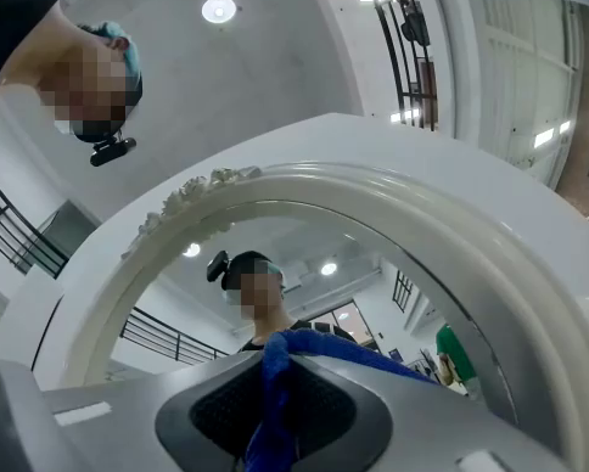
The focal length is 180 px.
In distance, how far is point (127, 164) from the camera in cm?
264.5

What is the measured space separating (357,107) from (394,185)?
3.978 m

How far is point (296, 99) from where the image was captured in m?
2.993

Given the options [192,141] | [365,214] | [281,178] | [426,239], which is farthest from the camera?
[192,141]

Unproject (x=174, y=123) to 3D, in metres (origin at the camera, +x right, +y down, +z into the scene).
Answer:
(-2.020, -2.029, 2.632)

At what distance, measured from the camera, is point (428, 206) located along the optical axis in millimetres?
109

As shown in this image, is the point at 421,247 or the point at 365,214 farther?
the point at 365,214

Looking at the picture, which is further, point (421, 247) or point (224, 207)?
point (224, 207)

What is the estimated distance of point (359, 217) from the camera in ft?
0.520

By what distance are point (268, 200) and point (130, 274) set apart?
269 millimetres

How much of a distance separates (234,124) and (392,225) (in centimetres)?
369.3

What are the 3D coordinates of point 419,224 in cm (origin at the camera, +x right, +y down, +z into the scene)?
(8.1, -0.9, 11.0)

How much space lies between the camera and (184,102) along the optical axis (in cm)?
249.1

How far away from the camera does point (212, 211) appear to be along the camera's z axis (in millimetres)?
288

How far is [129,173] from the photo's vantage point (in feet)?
8.998

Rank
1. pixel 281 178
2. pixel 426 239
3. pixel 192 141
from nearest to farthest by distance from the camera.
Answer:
pixel 426 239 → pixel 281 178 → pixel 192 141

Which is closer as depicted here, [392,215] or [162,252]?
[392,215]

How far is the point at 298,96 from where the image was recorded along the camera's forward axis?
2973 mm

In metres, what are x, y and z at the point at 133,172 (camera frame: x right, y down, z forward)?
(-3.047, -1.336, 2.768)

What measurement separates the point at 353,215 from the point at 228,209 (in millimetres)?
200

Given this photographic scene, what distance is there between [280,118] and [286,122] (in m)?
0.132

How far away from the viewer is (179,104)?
246.8 cm

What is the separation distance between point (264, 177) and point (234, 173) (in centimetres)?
6.8
